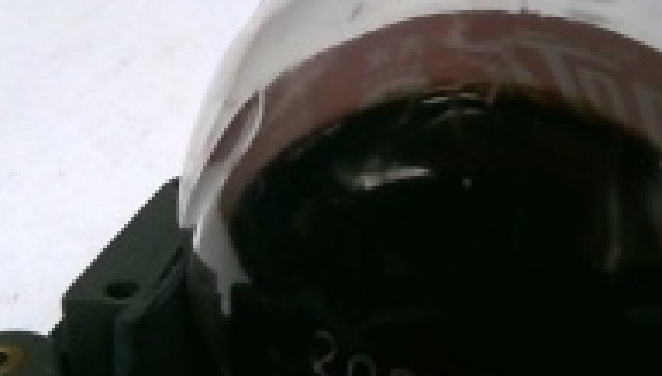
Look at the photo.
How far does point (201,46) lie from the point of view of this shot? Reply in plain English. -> Approximately 30.0 cm.
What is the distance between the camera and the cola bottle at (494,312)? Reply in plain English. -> That's 6.3 cm.
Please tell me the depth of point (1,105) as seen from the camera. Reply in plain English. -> Depth: 28.7 cm.
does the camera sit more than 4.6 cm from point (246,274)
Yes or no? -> yes
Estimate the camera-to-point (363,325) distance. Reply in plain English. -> 6.8 cm from the camera.
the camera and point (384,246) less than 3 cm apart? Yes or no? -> no
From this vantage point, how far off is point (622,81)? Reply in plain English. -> 6.1 cm, roughly.
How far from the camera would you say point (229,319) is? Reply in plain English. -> Maybe 7.9 cm.
